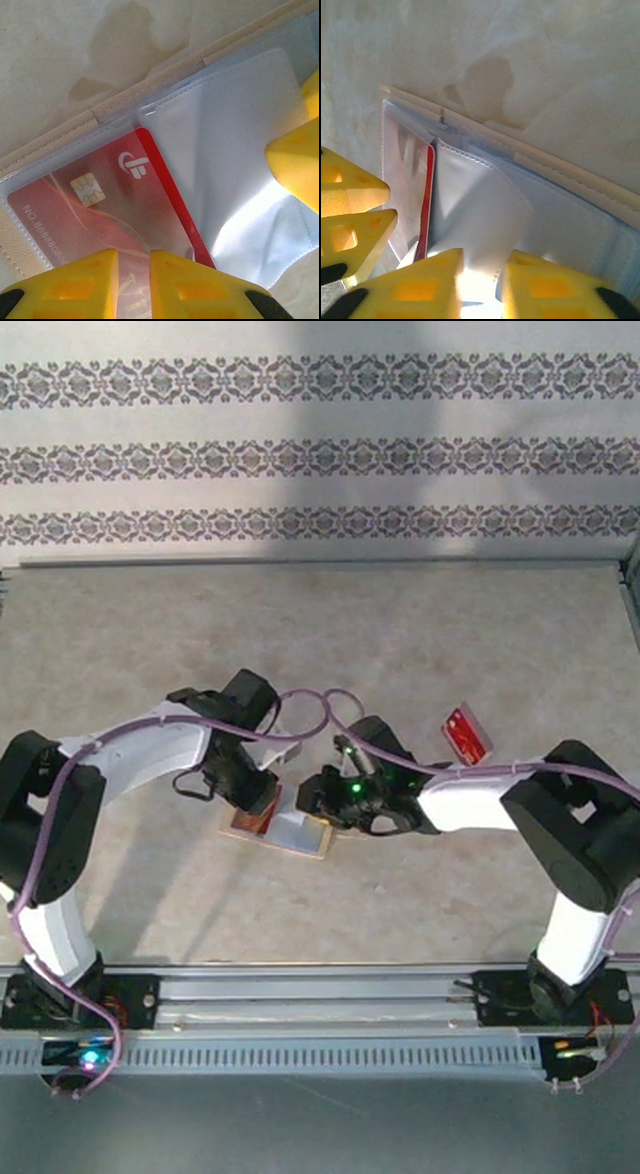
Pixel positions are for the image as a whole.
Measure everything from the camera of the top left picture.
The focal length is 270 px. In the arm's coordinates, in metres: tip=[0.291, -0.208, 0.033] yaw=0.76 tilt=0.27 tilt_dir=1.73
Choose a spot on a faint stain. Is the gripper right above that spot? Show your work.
Faint stain: pixel (123, 42)
Going straight down, the gripper lands at: (131, 252)
Error right in the picture ≈ -0.002 m
Error up in the picture ≈ 0.075 m
Picture right, in the arm's axes = (cos(yaw), sin(yaw)) = (cos(0.76), sin(0.76)) = (0.725, 0.689)
Picture up, in the arm's axes = (-sin(yaw), cos(yaw)) = (-0.689, 0.725)
Move = error right × picture right + error up × picture up = -0.002 × (0.725, 0.689) + 0.075 × (-0.689, 0.725) = (-0.053, 0.053) m
New position = tip + move = (0.291, -0.208) + (-0.053, 0.053) = (0.238, -0.155) m
Length of the move = √((-0.053)² + 0.053²) = 0.075 m
Lined up (within 0.02 m)? 0.075 ≥ 0.02, so no
